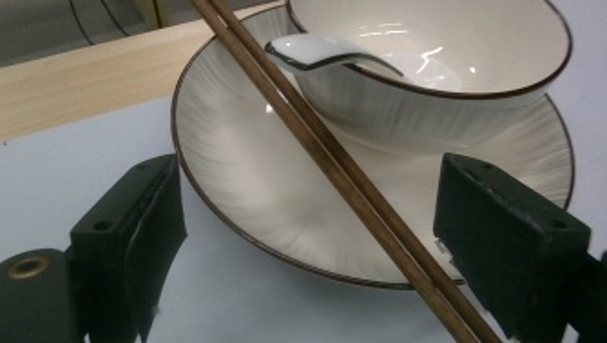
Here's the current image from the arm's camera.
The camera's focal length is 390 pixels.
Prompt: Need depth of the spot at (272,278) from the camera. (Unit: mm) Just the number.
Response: 161

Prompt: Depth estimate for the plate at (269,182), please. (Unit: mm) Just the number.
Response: 182

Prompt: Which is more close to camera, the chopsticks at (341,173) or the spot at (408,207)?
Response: chopsticks at (341,173)

